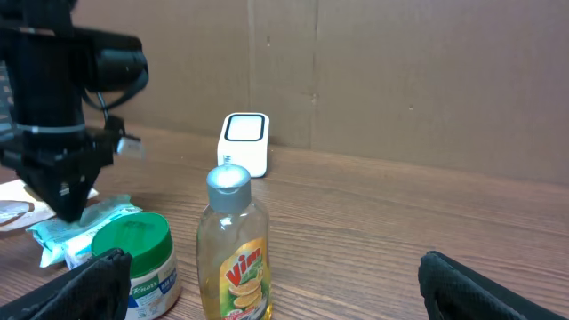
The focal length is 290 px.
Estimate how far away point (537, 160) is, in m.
0.512
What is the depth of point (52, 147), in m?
0.286
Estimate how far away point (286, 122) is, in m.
0.652
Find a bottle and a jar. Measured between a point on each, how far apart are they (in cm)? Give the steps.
Bottle: pixel (234, 267), depth ~ 21.2 cm
Jar: pixel (137, 234), depth ~ 26.2 cm
Difference in the image plane ~ 9.8 cm
Depth difference = 26.2 - 21.2 = 5.0 cm
Total distance = sqrt(difference in the image plane**2 + depth difference**2) = sqrt(9.8**2 + 5.0**2) = 11.0 cm
